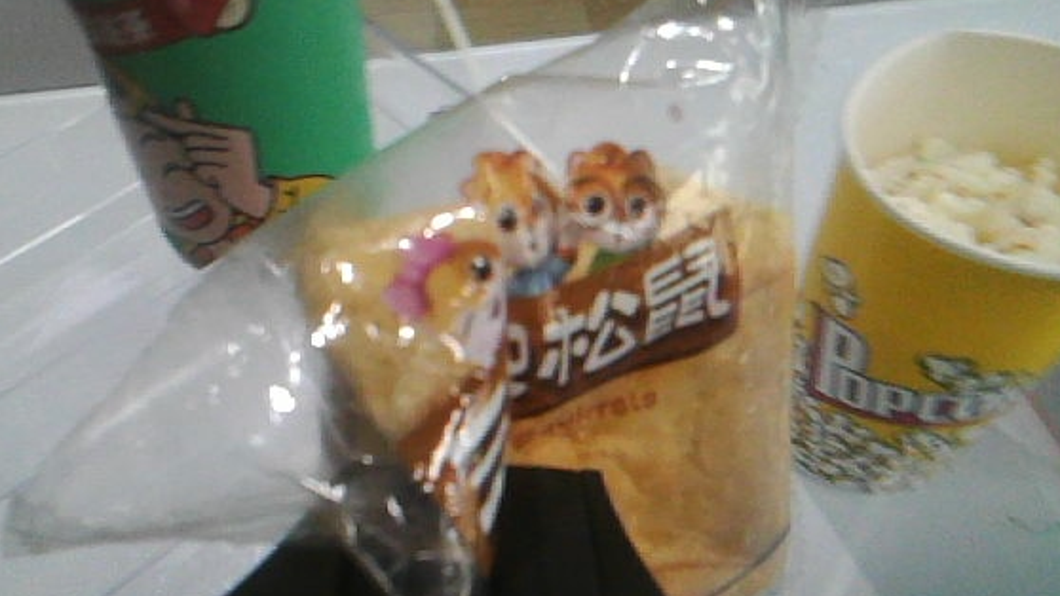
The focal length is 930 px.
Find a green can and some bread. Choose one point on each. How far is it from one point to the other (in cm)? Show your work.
Green can: at (227, 61), depth ≈ 20.7 cm
Bread: at (624, 384), depth ≈ 12.2 cm
Gap across the image ≈ 9.9 cm
Depth gap = 20.7 − 12.2 = 8.5 cm
Distance = √(gap across the image² + depth gap²) = √(9.9² + 8.5²) = 13.0 cm
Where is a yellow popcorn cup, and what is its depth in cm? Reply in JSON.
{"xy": [935, 272], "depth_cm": 29.8}
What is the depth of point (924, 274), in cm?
30.1
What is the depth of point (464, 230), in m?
0.11
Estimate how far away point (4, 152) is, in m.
0.59
